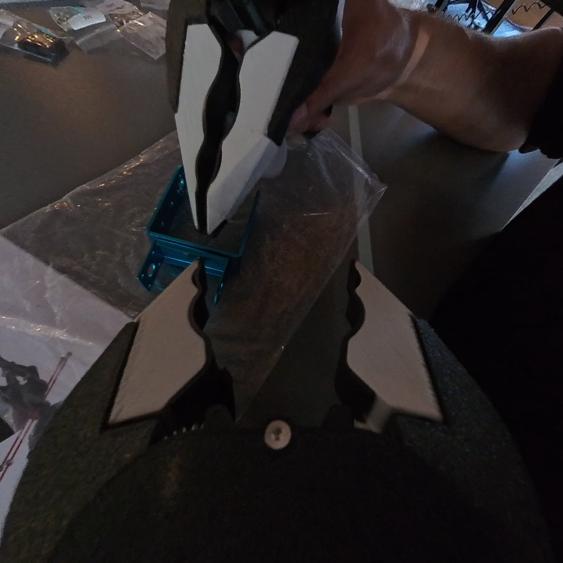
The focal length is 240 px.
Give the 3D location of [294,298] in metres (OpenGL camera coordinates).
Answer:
(0.009, -0.012, -0.169)

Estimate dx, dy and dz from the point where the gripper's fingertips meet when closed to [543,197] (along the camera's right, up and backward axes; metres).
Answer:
(0.201, 0.050, -0.028)

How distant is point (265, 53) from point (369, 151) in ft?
0.60

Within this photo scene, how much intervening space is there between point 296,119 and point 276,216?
66 millimetres

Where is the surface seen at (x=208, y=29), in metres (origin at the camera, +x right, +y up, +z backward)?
(-0.036, 0.126, -0.118)

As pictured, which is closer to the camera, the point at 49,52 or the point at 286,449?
the point at 286,449

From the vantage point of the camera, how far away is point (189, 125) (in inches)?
5.06

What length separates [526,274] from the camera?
0.516ft

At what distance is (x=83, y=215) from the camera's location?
0.508 feet

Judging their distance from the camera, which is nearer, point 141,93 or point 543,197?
point 543,197

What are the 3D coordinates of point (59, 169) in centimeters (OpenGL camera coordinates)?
(-15.2, 7.7, -16.2)

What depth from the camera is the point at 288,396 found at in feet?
0.47

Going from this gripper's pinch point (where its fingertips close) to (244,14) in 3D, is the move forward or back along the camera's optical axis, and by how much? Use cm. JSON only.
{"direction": "back", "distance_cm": 3.5}

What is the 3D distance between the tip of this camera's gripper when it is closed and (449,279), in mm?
164

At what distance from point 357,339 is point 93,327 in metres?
0.14

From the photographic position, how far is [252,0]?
0.357 feet

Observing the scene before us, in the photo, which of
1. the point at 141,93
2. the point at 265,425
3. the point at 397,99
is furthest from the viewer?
the point at 397,99

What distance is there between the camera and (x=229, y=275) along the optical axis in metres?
0.16

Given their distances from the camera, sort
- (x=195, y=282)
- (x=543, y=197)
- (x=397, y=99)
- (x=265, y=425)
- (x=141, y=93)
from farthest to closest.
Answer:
(x=397, y=99)
(x=141, y=93)
(x=543, y=197)
(x=265, y=425)
(x=195, y=282)

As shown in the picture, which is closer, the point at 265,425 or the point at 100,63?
the point at 265,425

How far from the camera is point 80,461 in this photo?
0.05m

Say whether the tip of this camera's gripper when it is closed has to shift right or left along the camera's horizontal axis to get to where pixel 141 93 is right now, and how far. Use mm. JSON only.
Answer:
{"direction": "left", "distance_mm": 123}

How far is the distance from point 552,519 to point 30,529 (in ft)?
0.65

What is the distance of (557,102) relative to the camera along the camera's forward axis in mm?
226

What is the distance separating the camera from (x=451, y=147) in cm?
30.0

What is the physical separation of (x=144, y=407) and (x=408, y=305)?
0.19 metres

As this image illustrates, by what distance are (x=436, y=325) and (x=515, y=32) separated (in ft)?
16.13
